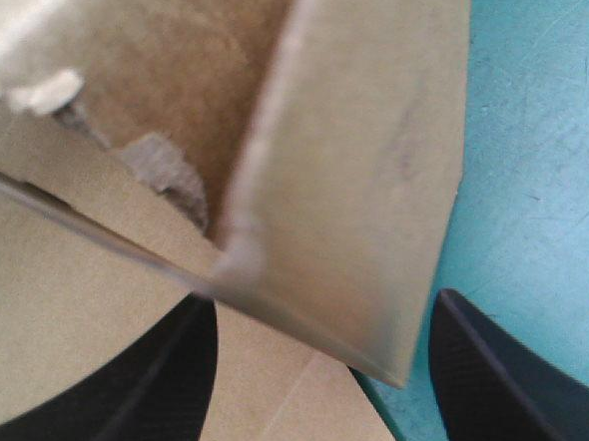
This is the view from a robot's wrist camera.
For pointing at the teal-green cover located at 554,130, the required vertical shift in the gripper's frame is up.
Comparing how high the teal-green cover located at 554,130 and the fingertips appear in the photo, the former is higher.
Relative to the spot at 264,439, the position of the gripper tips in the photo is higher.
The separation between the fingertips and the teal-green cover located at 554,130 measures 16.5 centimetres.
